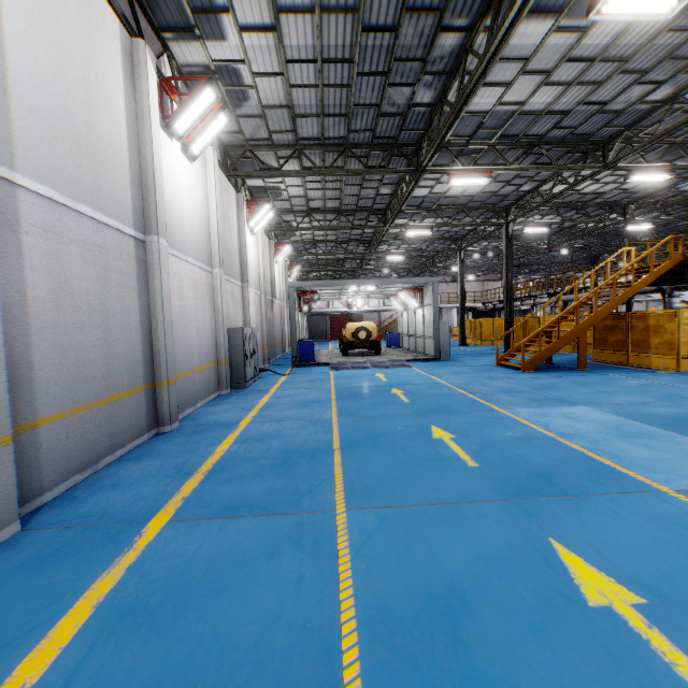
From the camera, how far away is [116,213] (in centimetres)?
615

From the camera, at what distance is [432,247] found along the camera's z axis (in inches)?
1288

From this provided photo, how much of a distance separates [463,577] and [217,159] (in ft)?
45.1

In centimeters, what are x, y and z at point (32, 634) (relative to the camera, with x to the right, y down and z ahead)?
(-223, 208, 246)

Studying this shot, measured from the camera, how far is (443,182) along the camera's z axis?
685 inches

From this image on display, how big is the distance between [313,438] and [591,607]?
4.72 meters

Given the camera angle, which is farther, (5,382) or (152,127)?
(152,127)

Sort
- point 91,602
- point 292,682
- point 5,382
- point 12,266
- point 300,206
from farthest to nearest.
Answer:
point 300,206 → point 12,266 → point 5,382 → point 91,602 → point 292,682

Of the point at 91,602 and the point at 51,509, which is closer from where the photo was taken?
the point at 91,602

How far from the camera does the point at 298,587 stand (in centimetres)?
281

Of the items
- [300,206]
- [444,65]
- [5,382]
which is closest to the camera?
[5,382]

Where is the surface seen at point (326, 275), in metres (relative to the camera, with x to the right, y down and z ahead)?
(-2.47, -9.52, 47.97)

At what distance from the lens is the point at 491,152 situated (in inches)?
571

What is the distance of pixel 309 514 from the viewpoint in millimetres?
3902

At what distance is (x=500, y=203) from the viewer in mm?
21016

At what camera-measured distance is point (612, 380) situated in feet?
37.1

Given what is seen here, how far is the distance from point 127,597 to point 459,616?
2601 millimetres

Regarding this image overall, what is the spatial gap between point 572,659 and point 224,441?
580 centimetres

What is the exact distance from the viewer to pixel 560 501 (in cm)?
397

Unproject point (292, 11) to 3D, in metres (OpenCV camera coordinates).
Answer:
(-1.13, -7.39, 7.64)

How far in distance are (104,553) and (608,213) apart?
31.2 metres

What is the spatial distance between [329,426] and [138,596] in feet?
15.5

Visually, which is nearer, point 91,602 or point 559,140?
point 91,602
